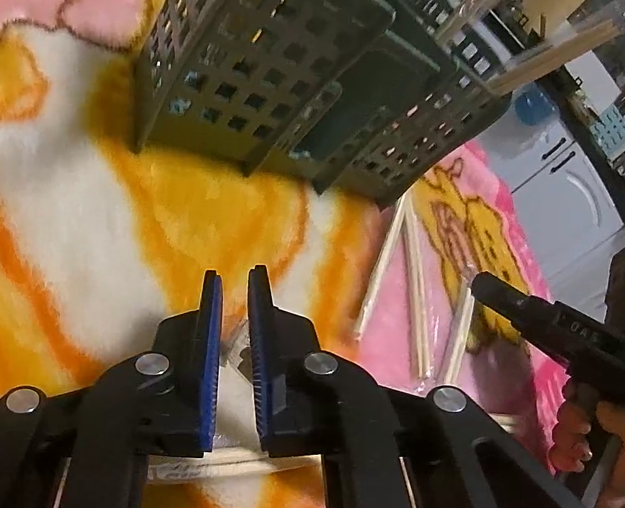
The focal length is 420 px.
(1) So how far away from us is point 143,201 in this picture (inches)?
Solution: 6.1
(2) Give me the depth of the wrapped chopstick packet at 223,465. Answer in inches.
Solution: 5.1
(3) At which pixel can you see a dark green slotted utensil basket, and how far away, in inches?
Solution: 282,82, 6.3 in
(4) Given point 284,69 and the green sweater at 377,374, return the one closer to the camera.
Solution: not in this picture
